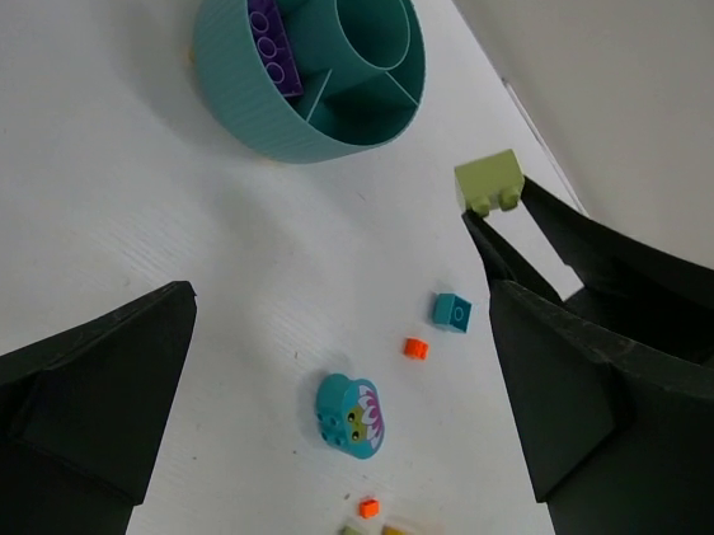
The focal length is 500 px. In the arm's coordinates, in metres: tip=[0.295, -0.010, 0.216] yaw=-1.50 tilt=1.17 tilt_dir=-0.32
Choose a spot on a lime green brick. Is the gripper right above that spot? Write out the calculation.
Lime green brick: pixel (491, 182)
Going straight down, the gripper lands at: (120, 297)
Gap right in the image ~ 0.122 m
Gap up in the image ~ 0.056 m
Image right, in the arm's axes = (cos(yaw), sin(yaw)) = (cos(-1.50), sin(-1.50)) = (0.071, -0.997)
Image up, in the arm's axes = (-sin(yaw), cos(yaw)) = (0.997, 0.071)
Move = gap right * image right + gap up * image up = 0.122 * (0.071, -0.997) + 0.056 * (0.997, 0.071) = (0.064, -0.118) m
New position = tip + move = (0.295, -0.010) + (0.064, -0.118) = (0.359, -0.128) m
Distance to move = sqrt(0.064**2 + (-0.118)**2) = 0.134 m
Lined up (within 0.02 m)? 0.134 >= 0.02, so no
